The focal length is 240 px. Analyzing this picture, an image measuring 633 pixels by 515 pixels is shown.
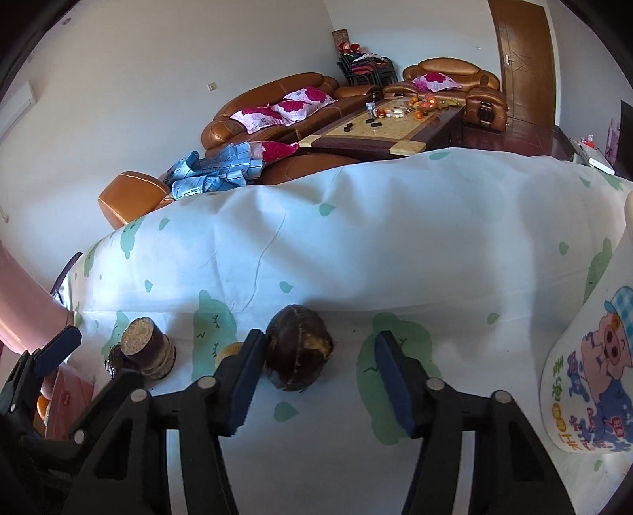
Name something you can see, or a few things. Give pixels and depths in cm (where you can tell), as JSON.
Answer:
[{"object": "dark round fruit", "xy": [298, 350], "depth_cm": 10.5}, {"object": "white cartoon mug", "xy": [590, 364]}, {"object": "cloth-covered bench", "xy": [356, 246], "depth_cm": 12.1}]

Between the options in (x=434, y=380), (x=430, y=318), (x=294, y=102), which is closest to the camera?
(x=434, y=380)

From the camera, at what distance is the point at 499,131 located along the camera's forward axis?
1784mm

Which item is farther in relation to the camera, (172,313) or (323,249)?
(172,313)

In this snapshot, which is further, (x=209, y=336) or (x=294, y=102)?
(x=294, y=102)

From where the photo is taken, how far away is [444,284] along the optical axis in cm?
10.9

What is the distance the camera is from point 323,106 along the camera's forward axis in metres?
2.19

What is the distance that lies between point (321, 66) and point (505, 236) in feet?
12.87

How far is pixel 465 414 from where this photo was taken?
6.1 centimetres

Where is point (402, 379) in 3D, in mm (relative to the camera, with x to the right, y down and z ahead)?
(30, 38, 78)

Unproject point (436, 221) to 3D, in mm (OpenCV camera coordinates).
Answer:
(59, -26, 109)

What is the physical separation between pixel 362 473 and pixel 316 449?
0.086 ft

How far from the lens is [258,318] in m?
0.15

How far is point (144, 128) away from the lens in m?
1.55

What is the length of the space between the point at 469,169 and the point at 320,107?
2.67 m

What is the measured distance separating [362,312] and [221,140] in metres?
2.37

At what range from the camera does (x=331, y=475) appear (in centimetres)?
8.5

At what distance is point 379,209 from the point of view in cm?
11.9
